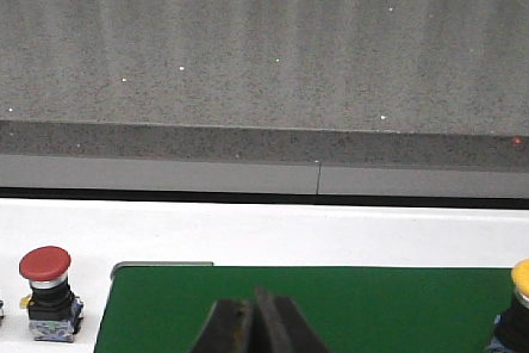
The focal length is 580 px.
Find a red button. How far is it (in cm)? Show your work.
Position in the image: (43, 264)
Edge pixels: (20, 263), (69, 263)
Apparent size = 69 - 20 = 49 px
Real size ~ 3.6 cm
Depth = focal length * real size / apparent size = 580 * 3.6 / 49 = 42.6 cm
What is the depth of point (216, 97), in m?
0.652
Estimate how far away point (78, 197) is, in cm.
65.5
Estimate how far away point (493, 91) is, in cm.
67.5
